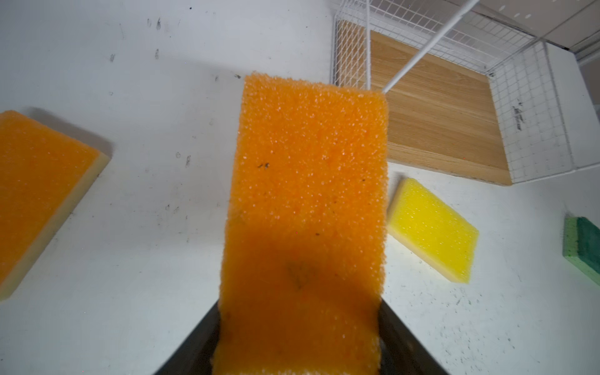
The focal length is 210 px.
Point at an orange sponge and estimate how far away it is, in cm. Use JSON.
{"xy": [308, 194], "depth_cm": 8.4}
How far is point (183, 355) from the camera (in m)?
0.06
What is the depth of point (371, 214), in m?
0.08
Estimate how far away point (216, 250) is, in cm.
19.8
